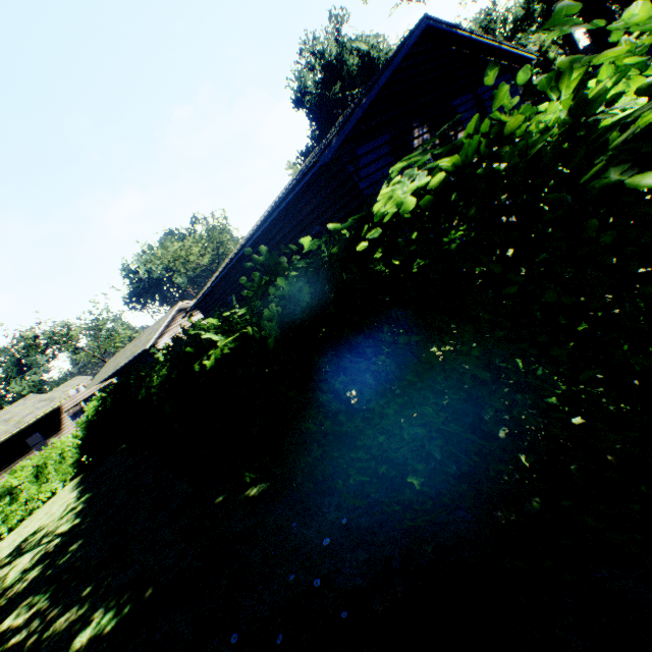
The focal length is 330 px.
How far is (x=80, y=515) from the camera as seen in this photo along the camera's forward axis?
11328 mm

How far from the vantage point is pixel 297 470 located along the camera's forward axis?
4.25 m

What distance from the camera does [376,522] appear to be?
3.82m

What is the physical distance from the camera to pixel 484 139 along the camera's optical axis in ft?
4.55

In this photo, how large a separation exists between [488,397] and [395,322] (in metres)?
0.78

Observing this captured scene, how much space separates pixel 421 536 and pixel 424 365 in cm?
213

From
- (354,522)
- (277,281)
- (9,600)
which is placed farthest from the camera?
(9,600)

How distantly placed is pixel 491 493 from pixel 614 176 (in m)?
2.23

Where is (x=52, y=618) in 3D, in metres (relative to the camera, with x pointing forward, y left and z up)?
(6.30, 5.28, -5.66)

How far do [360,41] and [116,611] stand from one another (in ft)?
246

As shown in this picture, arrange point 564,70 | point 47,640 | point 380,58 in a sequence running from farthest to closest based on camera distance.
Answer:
point 380,58, point 47,640, point 564,70

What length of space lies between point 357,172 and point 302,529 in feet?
24.5

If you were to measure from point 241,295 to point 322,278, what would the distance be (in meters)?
15.8

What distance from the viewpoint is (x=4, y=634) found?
6926mm

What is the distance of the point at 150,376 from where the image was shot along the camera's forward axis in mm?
5820

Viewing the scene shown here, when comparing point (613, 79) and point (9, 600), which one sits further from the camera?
point (9, 600)

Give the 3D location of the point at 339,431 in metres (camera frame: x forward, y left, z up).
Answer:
(2.82, -0.12, -0.91)

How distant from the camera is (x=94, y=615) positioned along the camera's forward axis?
5.55 metres

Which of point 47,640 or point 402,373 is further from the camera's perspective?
point 47,640

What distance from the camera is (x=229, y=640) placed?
11.8 feet

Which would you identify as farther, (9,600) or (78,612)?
(9,600)

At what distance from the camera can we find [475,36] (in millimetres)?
10641

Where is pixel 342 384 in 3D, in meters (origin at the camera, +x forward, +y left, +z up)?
(2.71, -0.14, -0.49)
